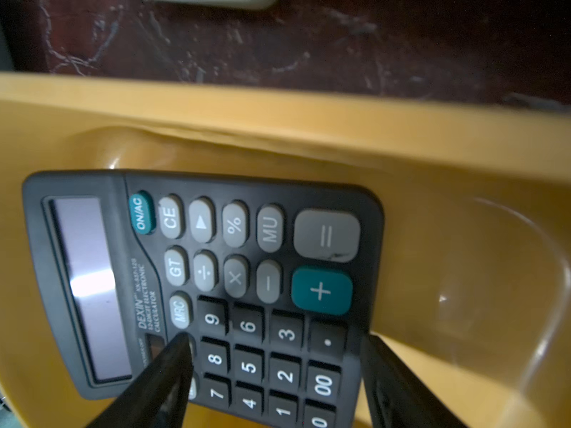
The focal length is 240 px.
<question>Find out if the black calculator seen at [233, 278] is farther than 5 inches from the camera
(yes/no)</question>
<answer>no</answer>
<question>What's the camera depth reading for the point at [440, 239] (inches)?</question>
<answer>3.6 inches</answer>
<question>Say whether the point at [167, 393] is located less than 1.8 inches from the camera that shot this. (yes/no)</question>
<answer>no</answer>
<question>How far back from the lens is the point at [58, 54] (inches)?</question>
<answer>5.2 inches</answer>
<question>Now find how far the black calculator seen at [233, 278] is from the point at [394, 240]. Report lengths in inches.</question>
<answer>2.6 inches</answer>
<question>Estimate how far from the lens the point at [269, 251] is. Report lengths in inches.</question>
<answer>3.6 inches</answer>
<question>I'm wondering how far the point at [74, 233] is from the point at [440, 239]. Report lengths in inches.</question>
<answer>6.0 inches</answer>
